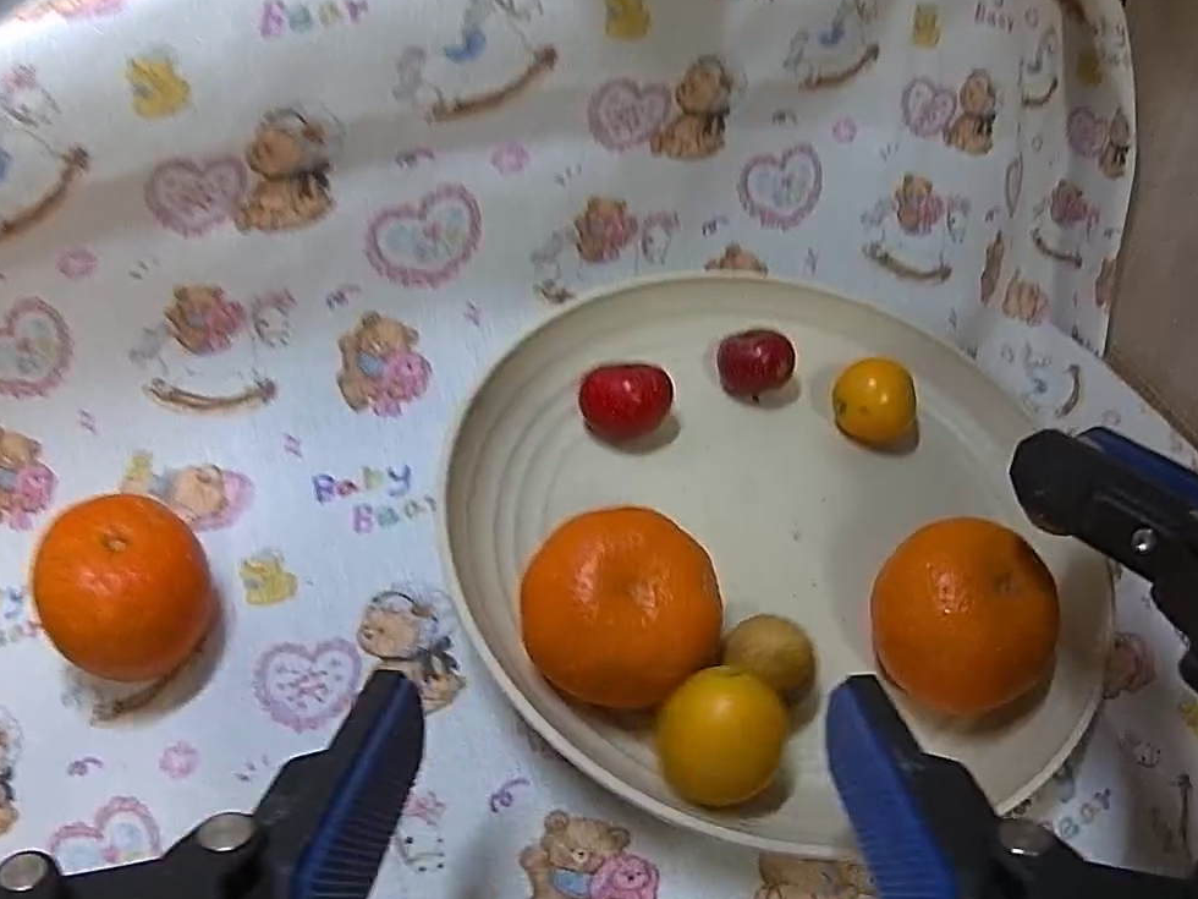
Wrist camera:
The small orange at (x=619, y=591) measures 2 inches across.
The range from the camera to the plate is 9 inches.
The segment joining the small orange at (x=619, y=591) and the plate at (x=795, y=514) has a length of 3 inches.
